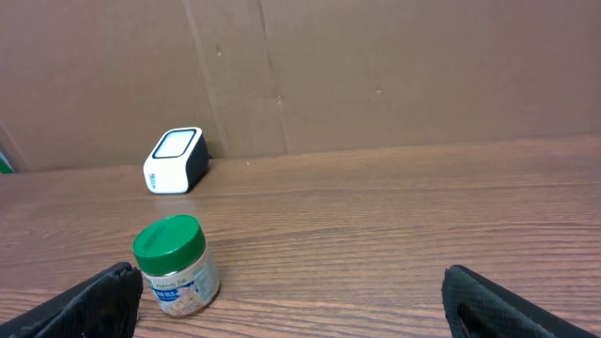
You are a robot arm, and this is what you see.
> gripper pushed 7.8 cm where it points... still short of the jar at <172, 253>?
Yes
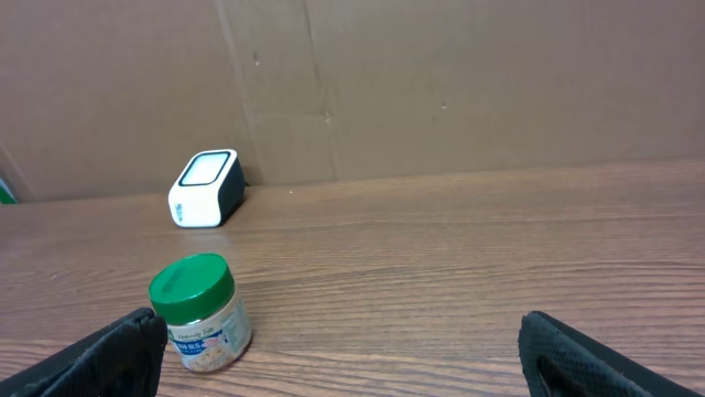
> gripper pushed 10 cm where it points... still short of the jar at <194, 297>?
Yes
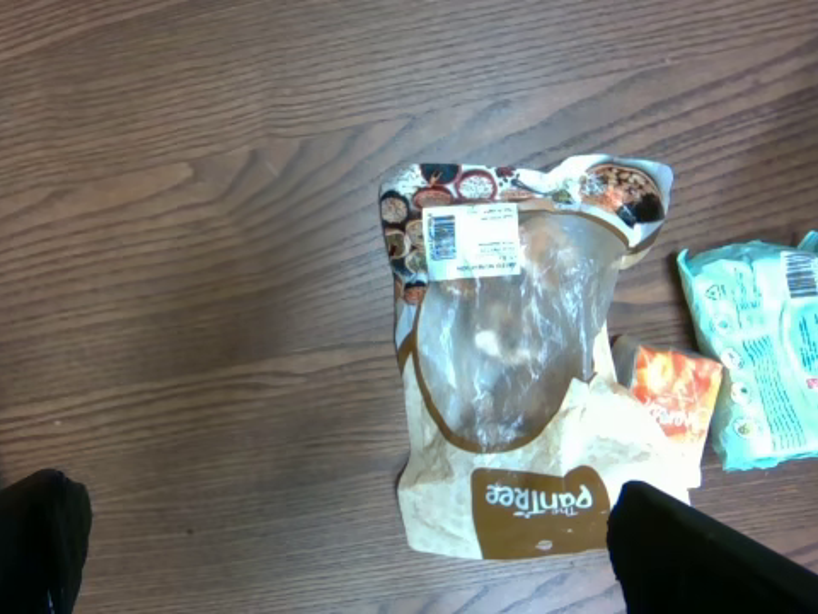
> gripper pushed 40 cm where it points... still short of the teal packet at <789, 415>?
No
